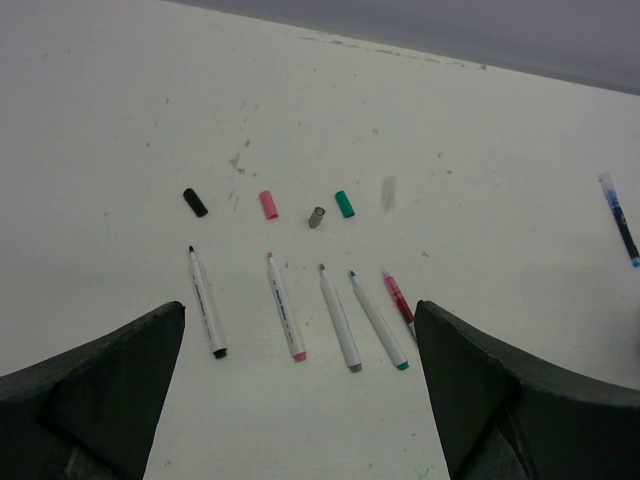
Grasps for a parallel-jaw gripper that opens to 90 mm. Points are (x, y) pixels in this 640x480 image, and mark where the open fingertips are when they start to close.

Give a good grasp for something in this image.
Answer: [[271, 317], [304, 309]]

